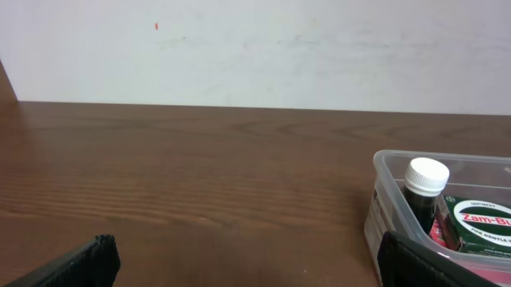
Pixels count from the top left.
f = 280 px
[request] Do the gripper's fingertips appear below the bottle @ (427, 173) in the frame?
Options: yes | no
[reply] yes
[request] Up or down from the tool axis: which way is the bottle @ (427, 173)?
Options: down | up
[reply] down
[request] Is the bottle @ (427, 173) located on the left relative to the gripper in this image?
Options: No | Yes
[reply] No
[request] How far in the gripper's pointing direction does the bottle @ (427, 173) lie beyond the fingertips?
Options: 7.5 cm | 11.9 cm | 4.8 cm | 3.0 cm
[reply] 11.9 cm
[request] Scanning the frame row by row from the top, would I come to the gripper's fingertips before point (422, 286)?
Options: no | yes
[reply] yes
